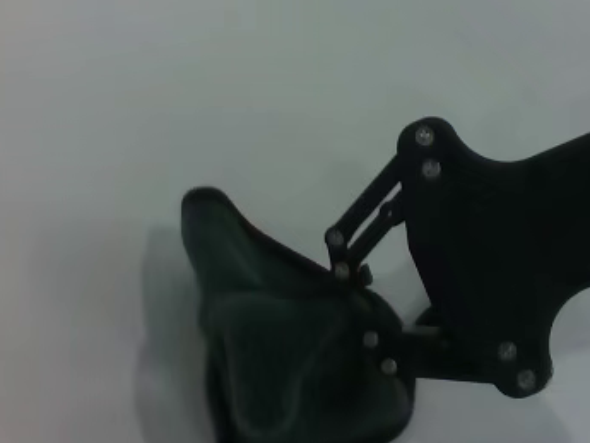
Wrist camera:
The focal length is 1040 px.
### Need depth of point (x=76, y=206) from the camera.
39.7 centimeters

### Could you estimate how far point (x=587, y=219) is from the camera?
28.7 centimeters

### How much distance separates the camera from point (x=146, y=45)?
46.6 centimeters

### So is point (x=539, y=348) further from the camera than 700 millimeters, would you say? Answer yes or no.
no

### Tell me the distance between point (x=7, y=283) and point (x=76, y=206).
4.4 centimeters

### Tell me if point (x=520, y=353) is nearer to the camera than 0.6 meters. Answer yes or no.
yes

